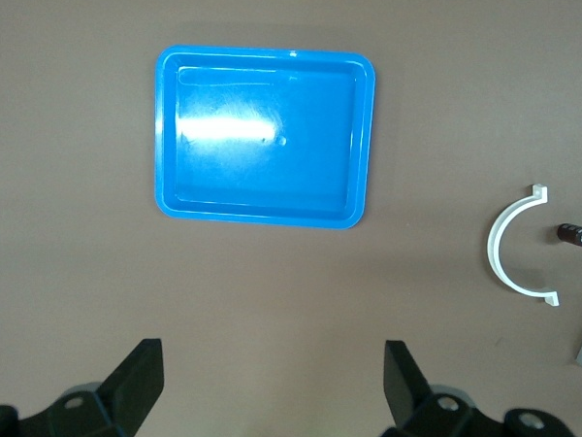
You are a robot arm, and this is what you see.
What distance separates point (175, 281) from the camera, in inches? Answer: 25.7 inches
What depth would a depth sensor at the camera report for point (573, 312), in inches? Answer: 24.2 inches
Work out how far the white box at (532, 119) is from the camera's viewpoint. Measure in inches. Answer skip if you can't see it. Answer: skip
